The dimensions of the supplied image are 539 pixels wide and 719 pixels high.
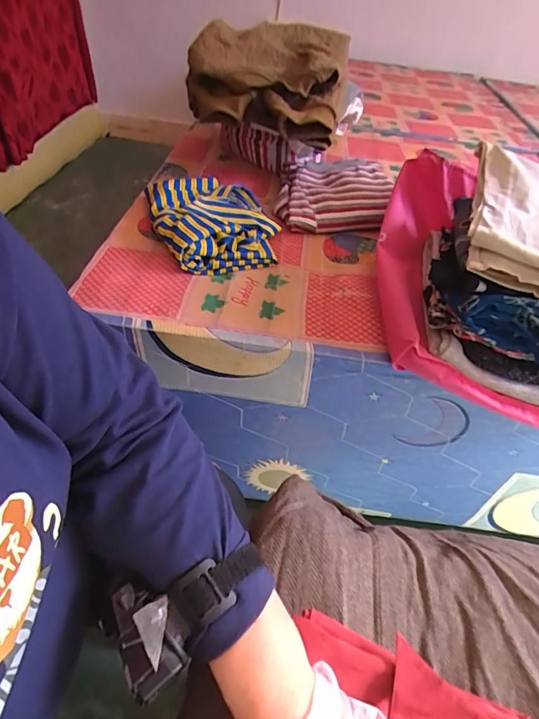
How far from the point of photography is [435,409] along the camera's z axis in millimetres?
587

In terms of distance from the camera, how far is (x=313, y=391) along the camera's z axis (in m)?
0.586

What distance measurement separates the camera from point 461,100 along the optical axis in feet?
4.557

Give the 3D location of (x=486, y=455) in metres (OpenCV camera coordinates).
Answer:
(0.330, 0.145, 0.648)

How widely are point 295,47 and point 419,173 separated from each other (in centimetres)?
36.3

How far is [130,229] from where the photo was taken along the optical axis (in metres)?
0.717

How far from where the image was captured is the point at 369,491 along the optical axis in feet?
2.498

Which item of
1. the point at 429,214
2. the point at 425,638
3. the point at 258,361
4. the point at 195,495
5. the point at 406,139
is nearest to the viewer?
the point at 195,495

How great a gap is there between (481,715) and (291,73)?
91.3cm

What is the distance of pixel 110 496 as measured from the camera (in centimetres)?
31.0

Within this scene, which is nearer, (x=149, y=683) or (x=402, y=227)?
(x=149, y=683)

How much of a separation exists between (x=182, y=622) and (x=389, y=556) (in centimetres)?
24.0

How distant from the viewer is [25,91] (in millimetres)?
1595

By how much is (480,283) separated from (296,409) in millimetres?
287

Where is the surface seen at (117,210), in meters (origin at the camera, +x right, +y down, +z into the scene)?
(-0.602, -0.589, 1.693)

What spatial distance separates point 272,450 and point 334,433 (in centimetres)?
10.7

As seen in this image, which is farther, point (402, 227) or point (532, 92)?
point (532, 92)

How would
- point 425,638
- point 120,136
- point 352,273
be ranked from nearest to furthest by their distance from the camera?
point 425,638 → point 352,273 → point 120,136

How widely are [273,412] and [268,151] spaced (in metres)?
0.572

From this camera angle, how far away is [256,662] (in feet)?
0.936

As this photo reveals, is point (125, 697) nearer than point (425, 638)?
No

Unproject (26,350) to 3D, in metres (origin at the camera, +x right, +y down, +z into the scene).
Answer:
(-0.141, -0.005, 0.247)

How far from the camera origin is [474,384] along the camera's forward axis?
512 mm
